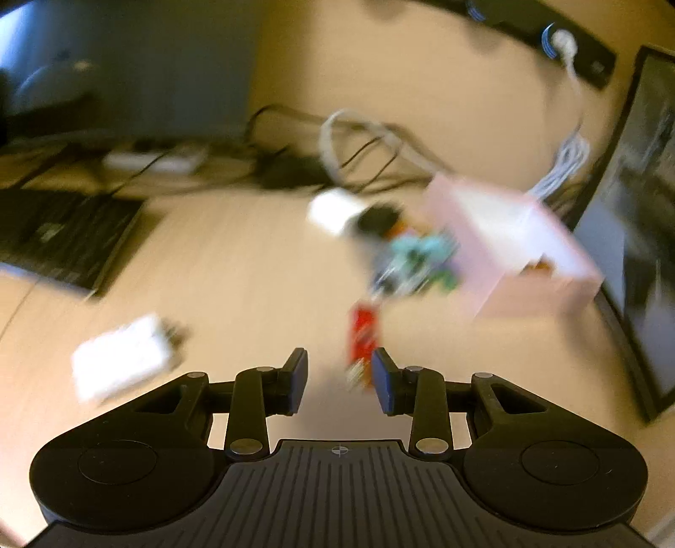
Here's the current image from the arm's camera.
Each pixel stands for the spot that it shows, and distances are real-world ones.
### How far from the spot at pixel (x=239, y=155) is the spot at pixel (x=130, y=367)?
373 millimetres

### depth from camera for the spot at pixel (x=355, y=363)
246 millimetres

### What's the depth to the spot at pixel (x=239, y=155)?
457 millimetres

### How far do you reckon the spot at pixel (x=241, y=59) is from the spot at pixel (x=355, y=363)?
315 millimetres

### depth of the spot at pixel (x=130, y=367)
188 millimetres

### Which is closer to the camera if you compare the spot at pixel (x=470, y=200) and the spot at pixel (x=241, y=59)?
The spot at pixel (x=241, y=59)

